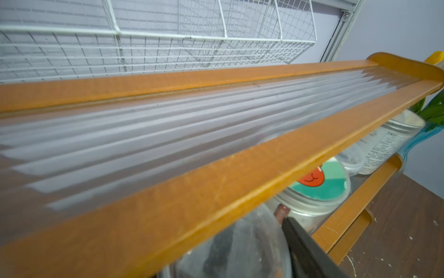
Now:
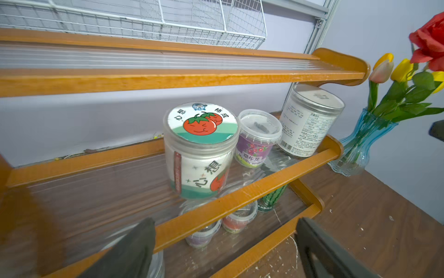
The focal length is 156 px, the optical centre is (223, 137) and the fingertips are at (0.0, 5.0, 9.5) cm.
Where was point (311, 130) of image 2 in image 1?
[383, 149]
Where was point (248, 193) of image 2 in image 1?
[333, 229]
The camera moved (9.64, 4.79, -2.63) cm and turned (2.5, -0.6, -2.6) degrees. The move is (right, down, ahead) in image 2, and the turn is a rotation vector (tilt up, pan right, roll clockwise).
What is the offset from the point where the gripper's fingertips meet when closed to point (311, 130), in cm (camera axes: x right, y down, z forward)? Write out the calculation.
In image 1: (383, 149)
Lens distortion: small
With the camera's turn undone = (383, 149) rotated by (-2.5, 0.6, 2.6) degrees = (386, 163)
Shift in x = 386 - 311 = 75 px
Pixels from centre = 386 - 223 = 163 px
Depth = (focal length · move right - pixels from centre · move ahead) / shift = (156 · 9.64 - 163 · (-2.63)) / 75 = (1503.84 - (-428.69)) / 75 = 1932.53 / 75 = 25.8 cm
Right of the camera ≈ 14.5 cm
Down from the camera ≈ -1.0 cm
From the fingertips = (right, down, depth) - fingertips = (14.5, -1.0, 25.8) - (0.0, 5.0, 9.5) = (14.5, -6.0, 16.3) cm
Between the fingers? no
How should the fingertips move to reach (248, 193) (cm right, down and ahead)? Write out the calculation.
In image 1: (333, 229)
Lens distortion: small
With the camera's turn undone = (333, 229) rotated by (-2.5, 0.6, 2.6) degrees = (334, 244)
Shift in x = 334 - 248 = 86 px
Pixels from centre = 334 - 223 = 111 px
Depth = (focal length · move right - pixels from centre · move ahead) / shift = (156 · 9.64 - 111 · (-2.63)) / 86 = (1503.84 - (-291.93)) / 86 = 1795.77 / 86 = 20.9 cm
Right of the camera ≈ 3.3 cm
Down from the camera ≈ 7.0 cm
From the fingertips = (right, down, depth) - fingertips = (3.3, 7.0, 20.9) - (0.0, 5.0, 9.5) = (3.3, 2.0, 11.4) cm
Between the fingers? no
